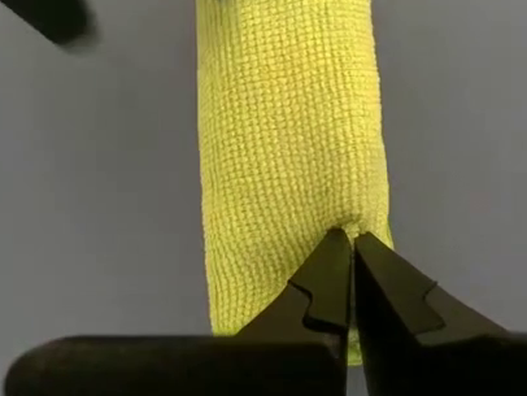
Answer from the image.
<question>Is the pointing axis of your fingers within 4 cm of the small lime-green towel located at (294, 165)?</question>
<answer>Yes</answer>
